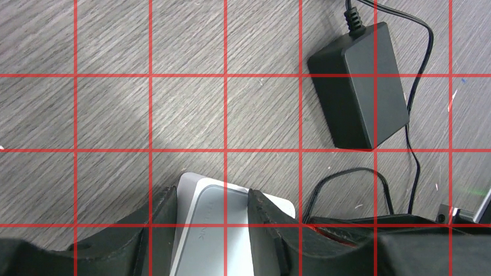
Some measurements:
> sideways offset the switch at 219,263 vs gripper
5 mm right.
